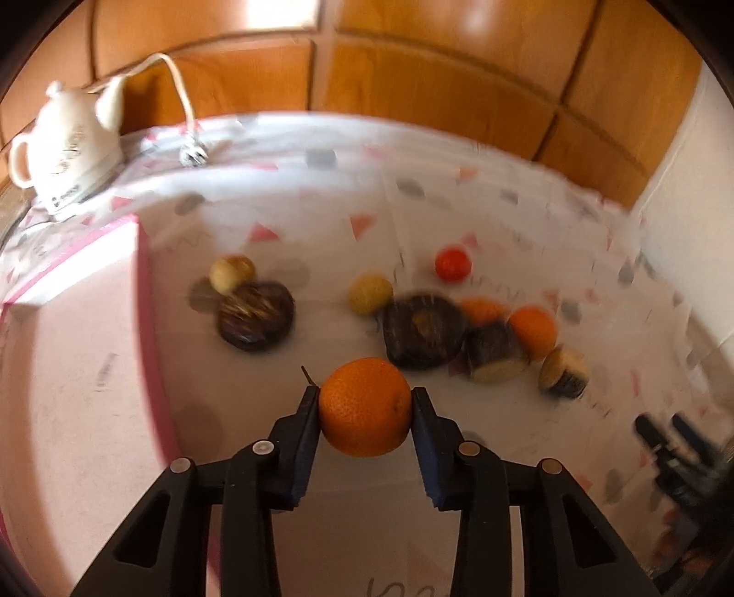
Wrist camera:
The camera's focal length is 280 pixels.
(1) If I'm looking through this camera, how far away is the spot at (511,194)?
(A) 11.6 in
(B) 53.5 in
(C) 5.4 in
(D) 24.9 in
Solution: A
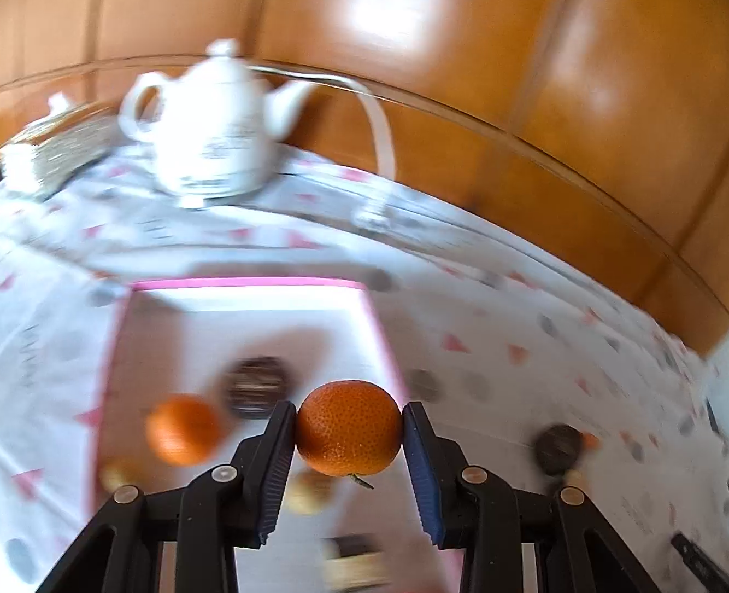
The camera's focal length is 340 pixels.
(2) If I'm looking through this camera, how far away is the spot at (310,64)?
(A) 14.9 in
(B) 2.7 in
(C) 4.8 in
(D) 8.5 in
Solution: A
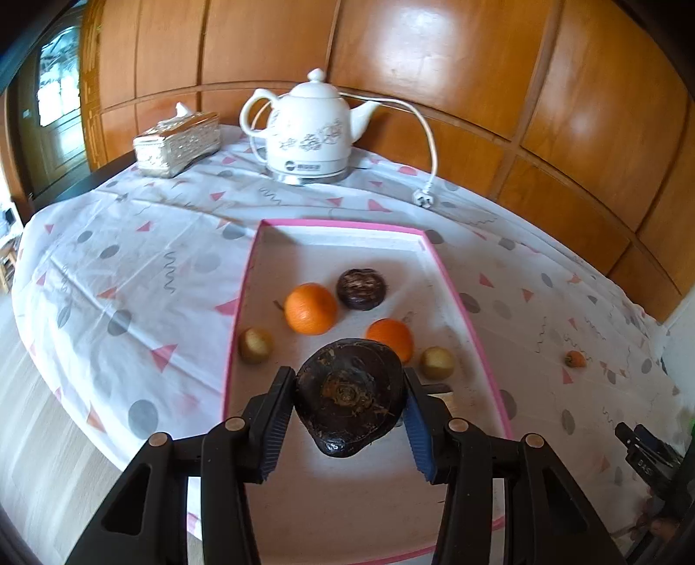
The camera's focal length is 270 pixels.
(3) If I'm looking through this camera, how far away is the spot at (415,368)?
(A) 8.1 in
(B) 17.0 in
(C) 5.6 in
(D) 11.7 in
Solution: A
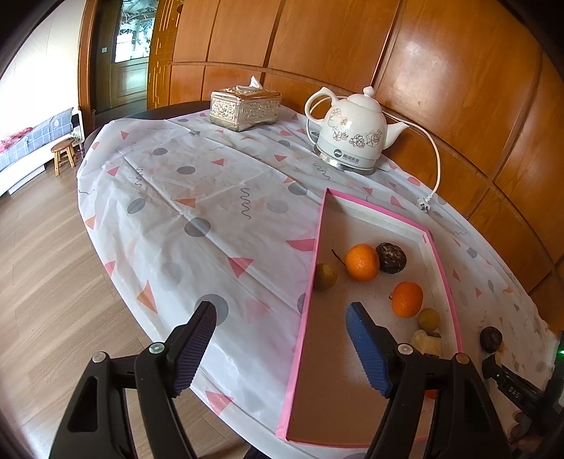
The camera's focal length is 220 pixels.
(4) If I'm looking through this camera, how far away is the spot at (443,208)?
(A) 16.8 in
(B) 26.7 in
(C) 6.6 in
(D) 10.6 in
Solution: A
